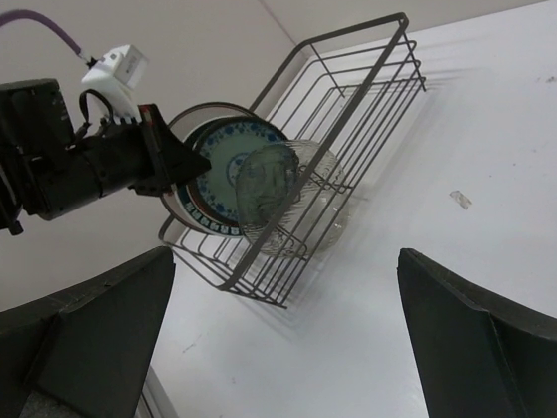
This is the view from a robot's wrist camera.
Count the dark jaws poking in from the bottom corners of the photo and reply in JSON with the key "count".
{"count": 2}
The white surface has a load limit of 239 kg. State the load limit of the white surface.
The white surface has a load limit of 239 kg.
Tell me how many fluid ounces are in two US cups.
Two US cups hold 16 US fluid ounces.
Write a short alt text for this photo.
A robot arm reaches toward plates standing in a wire dish rack.
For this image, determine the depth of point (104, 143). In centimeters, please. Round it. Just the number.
38
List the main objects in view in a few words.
Wire dish rack, plates, clear glass dish, robot arm
